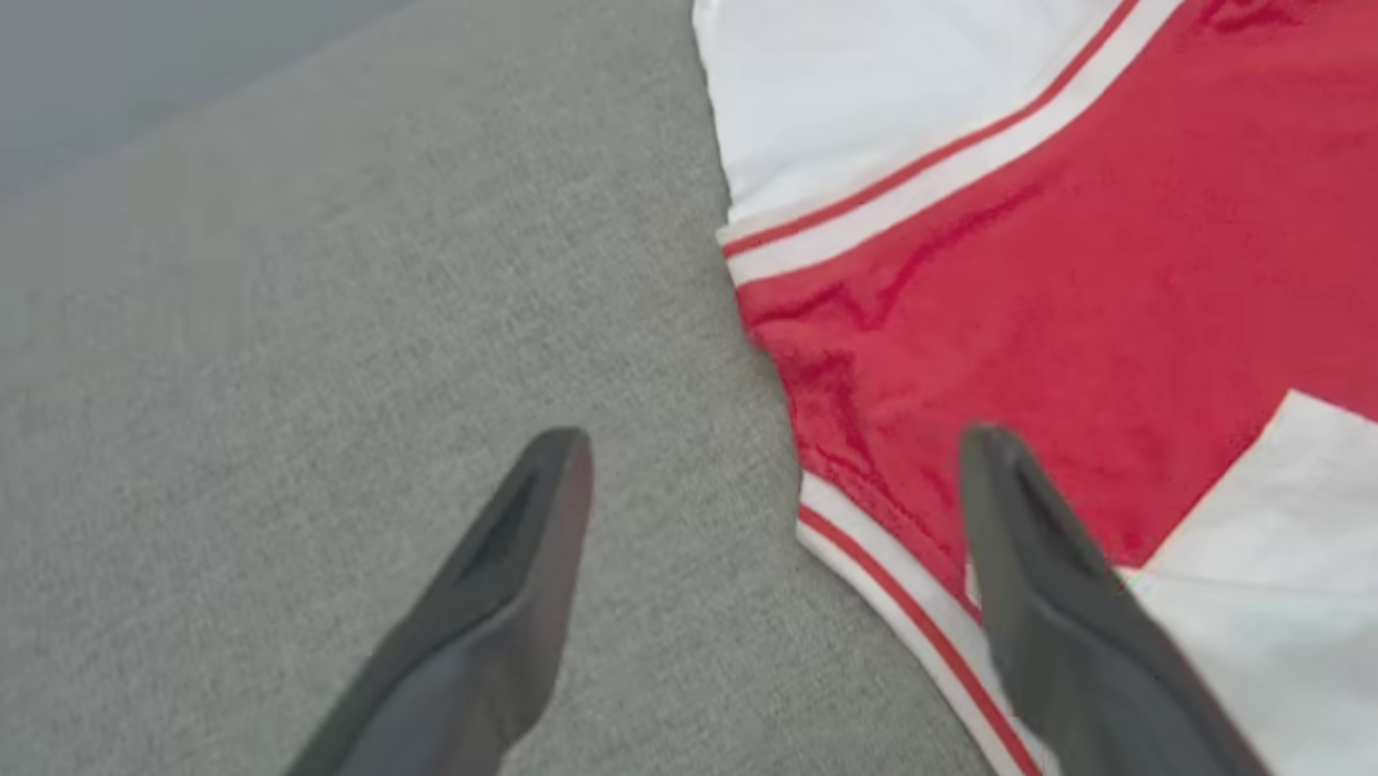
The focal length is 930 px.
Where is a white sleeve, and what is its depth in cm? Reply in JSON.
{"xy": [885, 42], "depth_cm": 27.8}
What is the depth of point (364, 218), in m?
0.28
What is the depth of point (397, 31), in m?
0.34
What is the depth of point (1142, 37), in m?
0.26
